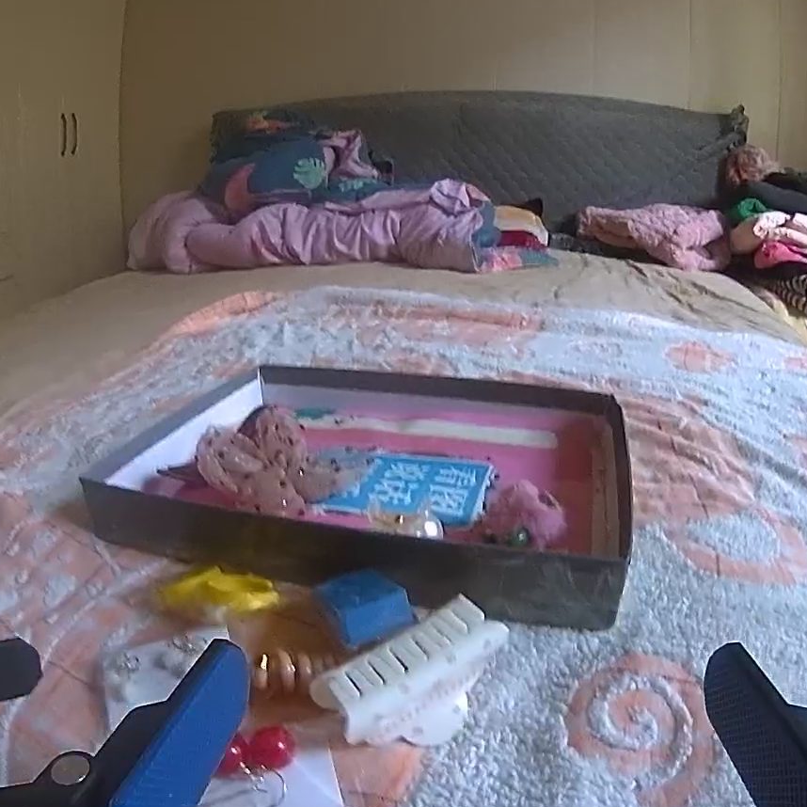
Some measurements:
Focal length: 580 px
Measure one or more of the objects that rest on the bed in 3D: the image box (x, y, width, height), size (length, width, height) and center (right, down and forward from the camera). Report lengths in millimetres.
- white plastic hair clip: [309, 595, 199, 151]; [69, 29, 31]; [2, 106, 196] mm

